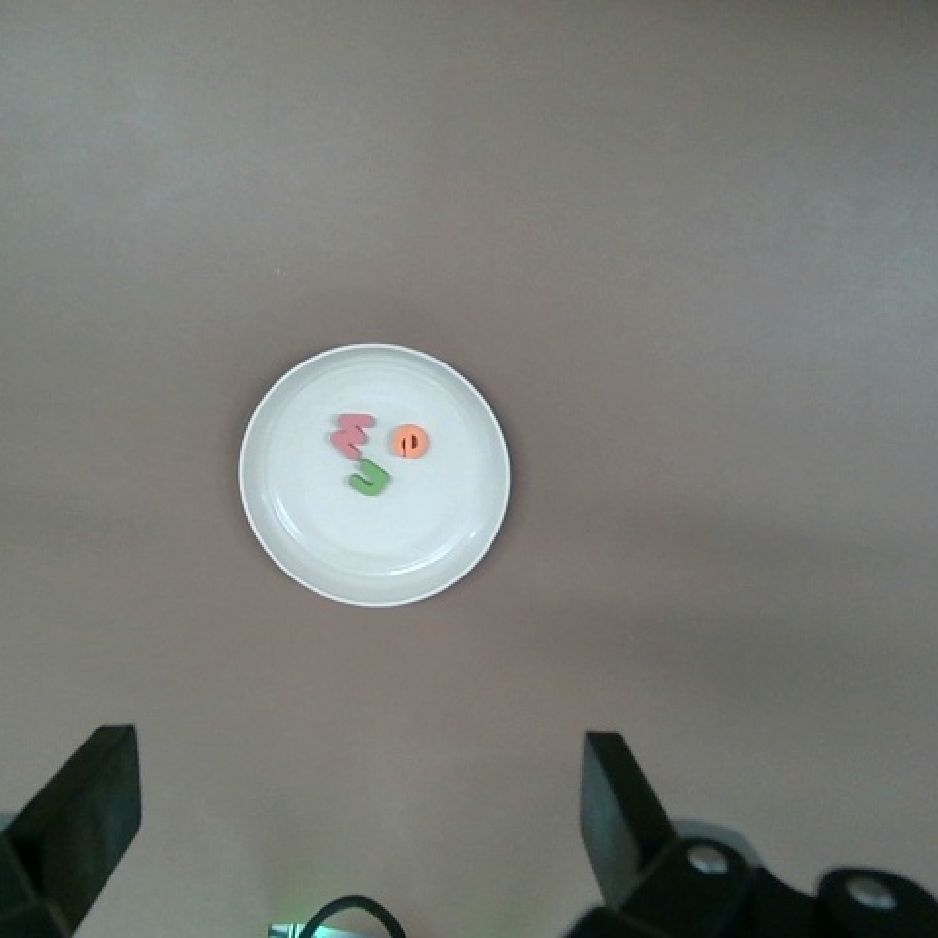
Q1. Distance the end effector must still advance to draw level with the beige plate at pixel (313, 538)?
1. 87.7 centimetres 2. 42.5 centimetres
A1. 2

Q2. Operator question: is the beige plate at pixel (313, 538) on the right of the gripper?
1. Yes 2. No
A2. 2

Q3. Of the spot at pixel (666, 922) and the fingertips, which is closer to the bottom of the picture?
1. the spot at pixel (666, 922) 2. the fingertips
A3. 1

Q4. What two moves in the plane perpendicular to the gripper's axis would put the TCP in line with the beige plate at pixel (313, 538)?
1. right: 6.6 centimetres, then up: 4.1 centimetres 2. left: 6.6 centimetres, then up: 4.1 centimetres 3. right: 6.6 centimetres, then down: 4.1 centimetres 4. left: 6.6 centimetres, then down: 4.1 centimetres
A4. 4

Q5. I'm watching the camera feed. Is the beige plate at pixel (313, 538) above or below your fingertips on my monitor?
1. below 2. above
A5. 2

